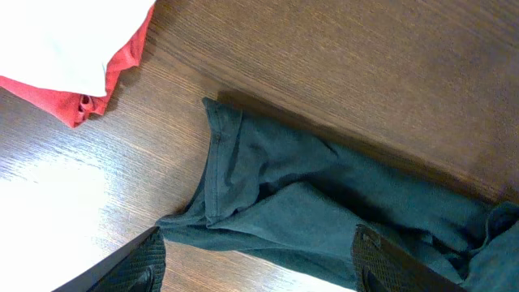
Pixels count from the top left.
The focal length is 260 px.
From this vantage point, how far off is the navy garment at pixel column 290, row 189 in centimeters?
29.0cm
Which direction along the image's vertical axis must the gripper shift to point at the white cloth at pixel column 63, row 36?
up
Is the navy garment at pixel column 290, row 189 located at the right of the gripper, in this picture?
yes
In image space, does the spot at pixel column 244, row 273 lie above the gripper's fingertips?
no
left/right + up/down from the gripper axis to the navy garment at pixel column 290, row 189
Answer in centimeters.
3.4cm to the right, then 9.7cm down
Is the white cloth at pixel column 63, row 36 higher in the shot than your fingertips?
yes
